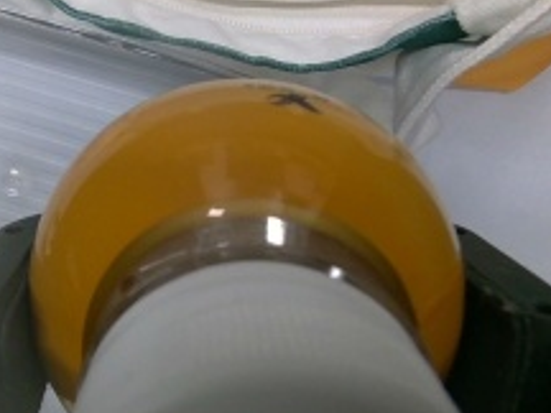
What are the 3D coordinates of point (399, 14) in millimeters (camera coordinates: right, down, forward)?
(35, -57, 172)

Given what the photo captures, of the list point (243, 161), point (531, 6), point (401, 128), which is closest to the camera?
point (243, 161)

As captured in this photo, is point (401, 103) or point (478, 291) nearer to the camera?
point (478, 291)

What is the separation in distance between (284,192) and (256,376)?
30 mm

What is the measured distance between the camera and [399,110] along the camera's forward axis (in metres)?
0.159

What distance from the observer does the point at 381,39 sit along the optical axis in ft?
0.498

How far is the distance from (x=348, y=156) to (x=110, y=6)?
4.29 inches

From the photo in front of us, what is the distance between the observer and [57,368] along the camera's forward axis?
0.080 meters

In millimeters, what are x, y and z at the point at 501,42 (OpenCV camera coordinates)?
(49, -36, 134)

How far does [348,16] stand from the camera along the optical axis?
0.174m

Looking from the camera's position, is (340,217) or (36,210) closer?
(340,217)

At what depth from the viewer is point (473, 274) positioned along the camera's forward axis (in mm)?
93

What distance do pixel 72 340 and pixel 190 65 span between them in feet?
0.624

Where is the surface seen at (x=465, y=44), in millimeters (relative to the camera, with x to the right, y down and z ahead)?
(44, -39, 143)

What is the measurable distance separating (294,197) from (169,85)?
0.191 meters

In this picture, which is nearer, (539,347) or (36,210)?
(539,347)

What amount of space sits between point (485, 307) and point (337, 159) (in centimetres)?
3.2

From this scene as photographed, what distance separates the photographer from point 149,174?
7.5 cm

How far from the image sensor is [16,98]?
247mm

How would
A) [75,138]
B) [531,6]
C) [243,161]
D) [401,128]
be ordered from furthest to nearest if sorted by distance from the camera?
[75,138] > [401,128] > [531,6] > [243,161]

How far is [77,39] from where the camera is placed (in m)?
0.243

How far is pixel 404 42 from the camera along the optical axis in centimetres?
14.6
